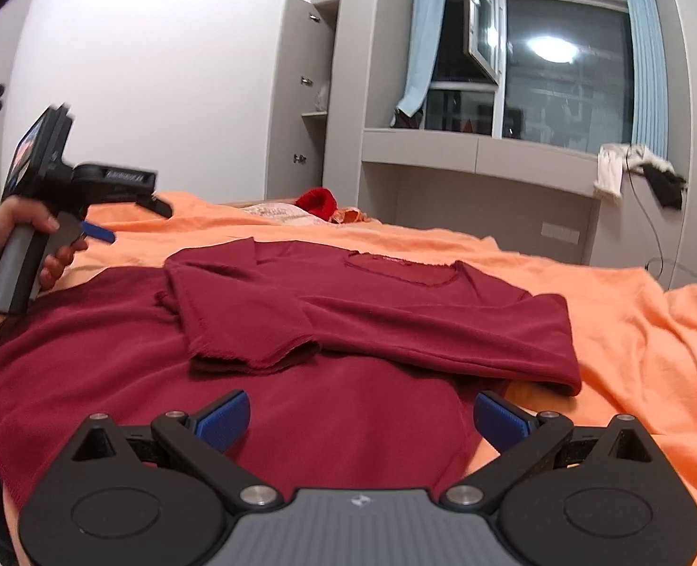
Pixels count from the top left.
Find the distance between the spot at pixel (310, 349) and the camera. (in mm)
Maybe 221 mm.

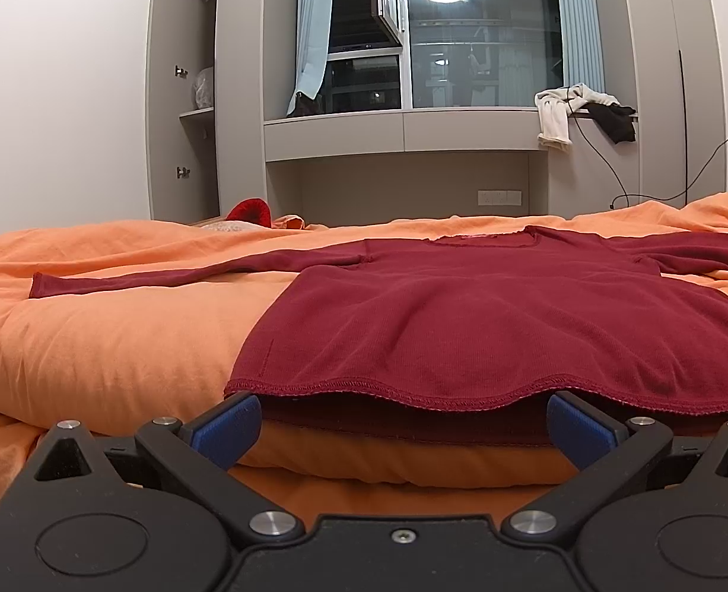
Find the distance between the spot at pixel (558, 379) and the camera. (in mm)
Maybe 216 mm.

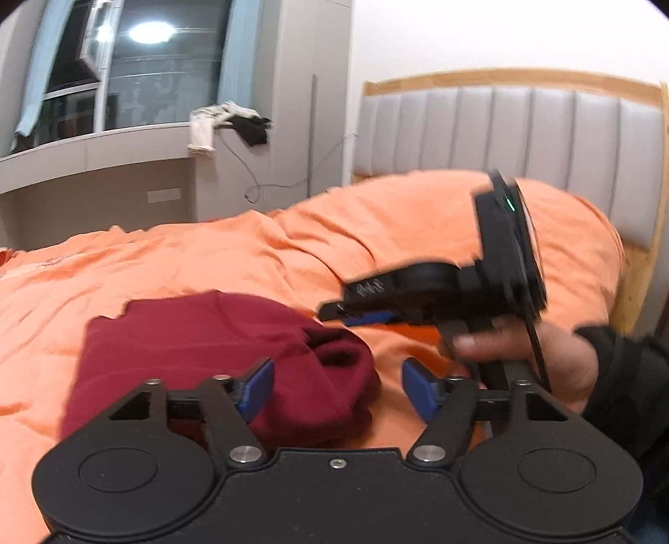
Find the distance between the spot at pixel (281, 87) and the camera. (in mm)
Maybe 1608 mm.

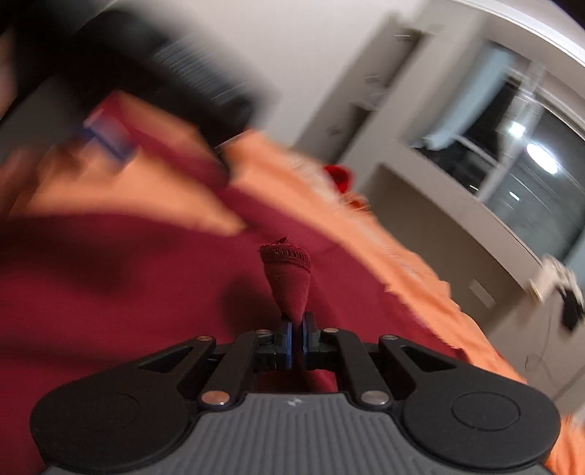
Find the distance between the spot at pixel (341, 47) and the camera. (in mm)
Maybe 1492 mm.

